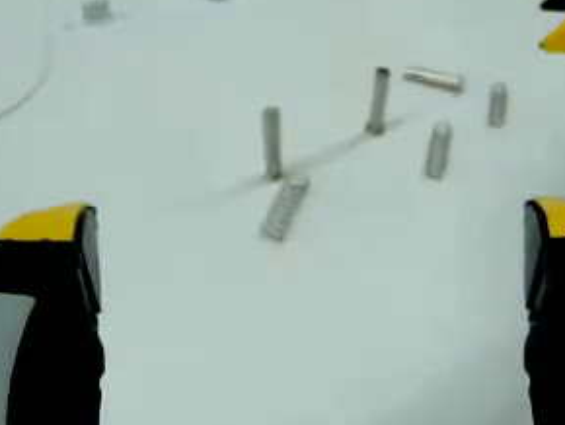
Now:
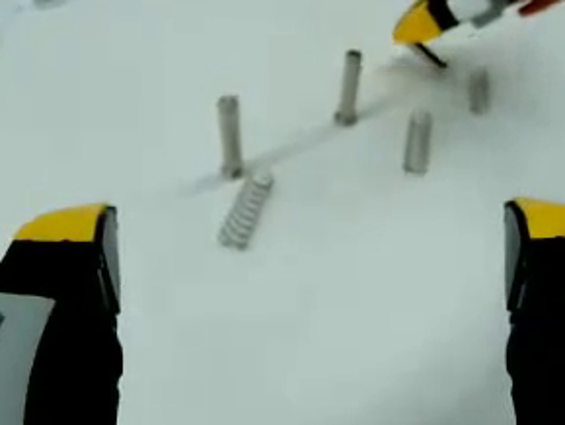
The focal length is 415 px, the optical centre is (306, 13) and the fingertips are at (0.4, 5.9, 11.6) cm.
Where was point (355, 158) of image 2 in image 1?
[383, 164]
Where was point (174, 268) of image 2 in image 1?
[217, 260]
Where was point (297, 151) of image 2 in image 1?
[331, 156]
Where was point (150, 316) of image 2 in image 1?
[194, 303]
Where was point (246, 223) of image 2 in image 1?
[284, 220]
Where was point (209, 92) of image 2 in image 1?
[252, 105]
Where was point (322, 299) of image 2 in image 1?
[349, 287]
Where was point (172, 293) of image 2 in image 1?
[215, 282]
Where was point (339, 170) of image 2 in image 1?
[369, 174]
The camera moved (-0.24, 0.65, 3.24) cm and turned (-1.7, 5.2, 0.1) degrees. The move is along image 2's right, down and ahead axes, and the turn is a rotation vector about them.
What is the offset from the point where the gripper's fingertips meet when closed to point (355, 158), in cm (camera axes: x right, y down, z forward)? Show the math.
In image 1: (383, 164)
Lens distortion: too large to triangulate
Depth: about 26.2 cm
Right of the camera: about 3.3 cm
Down from the camera: about 9.6 cm
Offset = (right, down, depth) - fingertips = (3.3, 9.6, 26.2) - (0.4, 5.9, 11.6) = (2.9, 3.7, 14.6) cm
Would closing now pinch that exact spot? no
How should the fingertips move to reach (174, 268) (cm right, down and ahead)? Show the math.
In image 1: (217, 260)
Lens distortion: too large to triangulate
Depth: about 17.8 cm
Right of the camera: about -6.8 cm
Down from the camera: about 13.2 cm
Offset = (right, down, depth) - fingertips = (-6.8, 13.2, 17.8) - (0.4, 5.9, 11.6) = (-7.2, 7.3, 6.2) cm
Would closing now pinch that exact spot? no
